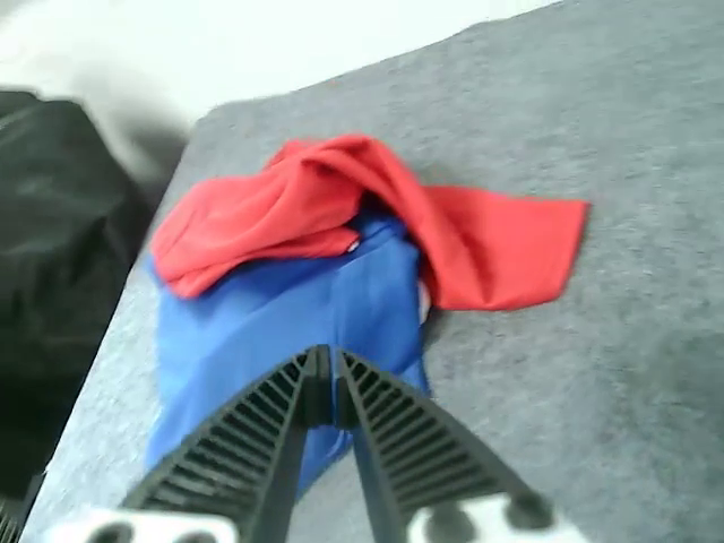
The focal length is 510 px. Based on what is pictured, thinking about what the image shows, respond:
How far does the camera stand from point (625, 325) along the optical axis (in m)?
0.302

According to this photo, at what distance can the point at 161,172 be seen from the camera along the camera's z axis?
30.89 inches

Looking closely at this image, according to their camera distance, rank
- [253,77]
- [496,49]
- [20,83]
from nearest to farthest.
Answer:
[496,49], [253,77], [20,83]

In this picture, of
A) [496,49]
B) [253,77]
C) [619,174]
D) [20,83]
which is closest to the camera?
[619,174]

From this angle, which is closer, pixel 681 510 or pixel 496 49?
pixel 681 510

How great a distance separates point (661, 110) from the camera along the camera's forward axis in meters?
0.366

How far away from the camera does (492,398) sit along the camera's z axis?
1.029 feet

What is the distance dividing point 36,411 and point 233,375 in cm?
74.6

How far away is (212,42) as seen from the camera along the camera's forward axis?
0.593 m

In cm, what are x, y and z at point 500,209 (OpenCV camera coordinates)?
(10.3, -4.6, 37.4)

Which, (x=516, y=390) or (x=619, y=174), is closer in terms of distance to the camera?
(x=516, y=390)

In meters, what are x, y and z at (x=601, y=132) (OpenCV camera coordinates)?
(0.178, -0.103, 0.379)

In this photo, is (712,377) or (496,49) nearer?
(712,377)

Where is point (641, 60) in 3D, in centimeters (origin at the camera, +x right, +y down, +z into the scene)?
(21.8, -16.4, 39.7)

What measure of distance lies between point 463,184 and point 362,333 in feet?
0.545

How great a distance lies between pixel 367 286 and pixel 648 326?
0.165 m

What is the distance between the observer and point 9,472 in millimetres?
974

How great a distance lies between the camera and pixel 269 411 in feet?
0.352

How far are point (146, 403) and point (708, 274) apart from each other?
0.431 meters

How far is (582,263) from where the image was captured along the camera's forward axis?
0.333m

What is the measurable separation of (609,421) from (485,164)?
218mm

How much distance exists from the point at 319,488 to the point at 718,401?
0.235m

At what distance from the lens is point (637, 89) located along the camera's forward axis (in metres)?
0.384
